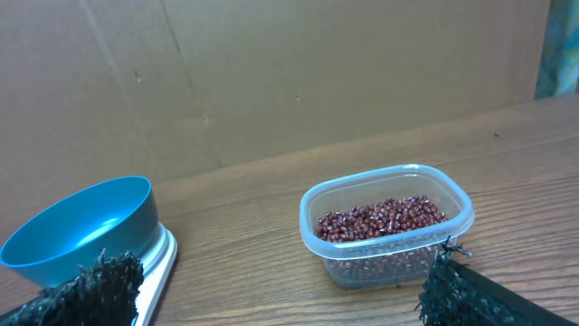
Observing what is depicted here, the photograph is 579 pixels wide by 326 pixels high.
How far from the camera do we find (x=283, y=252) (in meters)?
0.37

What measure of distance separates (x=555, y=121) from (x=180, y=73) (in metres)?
0.67

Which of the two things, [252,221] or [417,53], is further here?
[417,53]

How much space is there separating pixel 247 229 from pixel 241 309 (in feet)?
0.44

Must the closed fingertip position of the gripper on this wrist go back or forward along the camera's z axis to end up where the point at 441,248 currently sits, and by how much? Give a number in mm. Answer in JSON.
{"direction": "forward", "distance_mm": 165}

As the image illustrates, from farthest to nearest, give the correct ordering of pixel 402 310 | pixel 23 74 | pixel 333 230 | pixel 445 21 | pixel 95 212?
1. pixel 23 74
2. pixel 445 21
3. pixel 95 212
4. pixel 333 230
5. pixel 402 310

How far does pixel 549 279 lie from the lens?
0.26 m

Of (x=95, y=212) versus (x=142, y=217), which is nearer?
(x=142, y=217)

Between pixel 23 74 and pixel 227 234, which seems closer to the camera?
pixel 227 234

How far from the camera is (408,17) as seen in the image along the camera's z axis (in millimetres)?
521

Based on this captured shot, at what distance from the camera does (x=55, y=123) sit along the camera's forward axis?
1.988 feet

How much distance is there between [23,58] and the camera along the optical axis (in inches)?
21.65

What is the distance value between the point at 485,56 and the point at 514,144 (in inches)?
7.62

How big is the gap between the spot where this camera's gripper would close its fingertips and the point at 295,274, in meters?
0.25

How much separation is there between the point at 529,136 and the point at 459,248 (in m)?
0.31

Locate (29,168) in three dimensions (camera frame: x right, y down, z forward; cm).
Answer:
(-57.7, 1.7, 65.2)

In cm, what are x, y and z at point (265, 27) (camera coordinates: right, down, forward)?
(-3.9, -24.1, 52.8)

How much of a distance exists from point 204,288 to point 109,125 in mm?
443

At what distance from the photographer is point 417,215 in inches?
12.04

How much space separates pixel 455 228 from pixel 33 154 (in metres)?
0.80

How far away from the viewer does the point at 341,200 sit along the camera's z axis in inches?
13.76

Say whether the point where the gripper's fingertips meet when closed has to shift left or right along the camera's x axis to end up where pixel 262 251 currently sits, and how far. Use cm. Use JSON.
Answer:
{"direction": "left", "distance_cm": 3.1}

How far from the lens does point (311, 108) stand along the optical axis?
594mm

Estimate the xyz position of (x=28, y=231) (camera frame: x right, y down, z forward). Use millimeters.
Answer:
(-322, 87, 363)

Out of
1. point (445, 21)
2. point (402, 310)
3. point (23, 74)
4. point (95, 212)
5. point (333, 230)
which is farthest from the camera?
point (23, 74)

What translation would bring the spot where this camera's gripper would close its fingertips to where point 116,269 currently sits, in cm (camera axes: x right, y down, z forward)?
(-4.8, -0.5, -1.3)

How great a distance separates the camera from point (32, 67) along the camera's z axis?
55.7 centimetres
